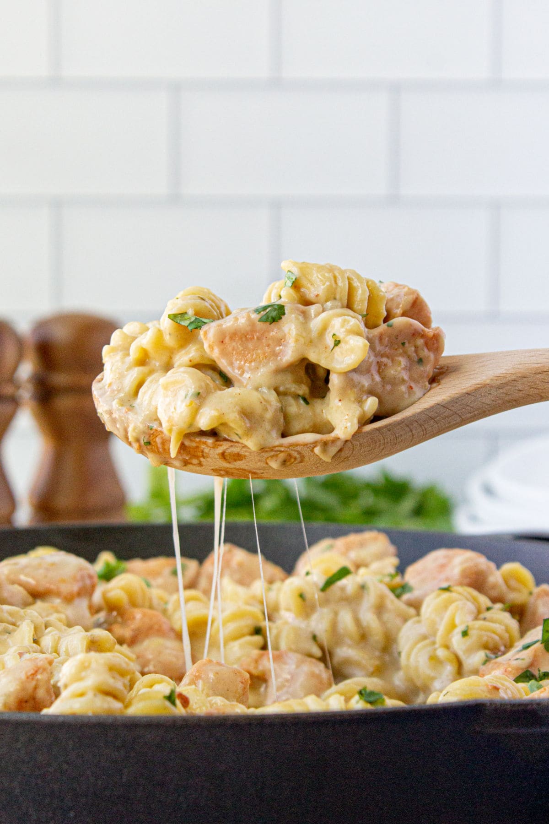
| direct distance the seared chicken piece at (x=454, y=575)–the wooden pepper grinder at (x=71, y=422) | 7.5 inches |
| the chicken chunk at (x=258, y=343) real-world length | 1.4 inches |
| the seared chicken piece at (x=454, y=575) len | 1.4 inches |
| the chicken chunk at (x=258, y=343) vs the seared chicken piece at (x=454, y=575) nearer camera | the chicken chunk |
